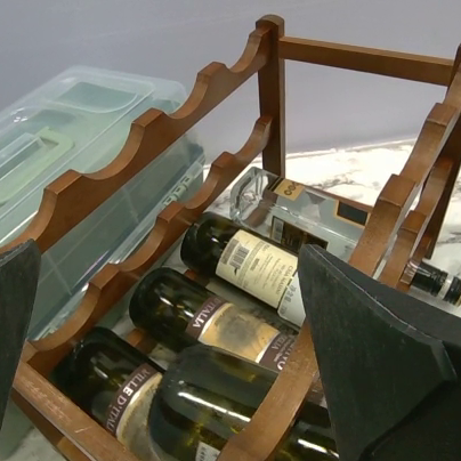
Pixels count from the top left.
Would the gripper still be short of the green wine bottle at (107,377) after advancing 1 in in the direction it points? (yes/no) yes
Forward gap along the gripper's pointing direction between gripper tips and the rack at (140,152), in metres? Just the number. 0.192
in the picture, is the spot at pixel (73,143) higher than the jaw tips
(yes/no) yes
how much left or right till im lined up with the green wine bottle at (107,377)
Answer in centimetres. left 6.4
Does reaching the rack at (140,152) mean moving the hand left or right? left
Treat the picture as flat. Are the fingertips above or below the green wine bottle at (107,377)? above
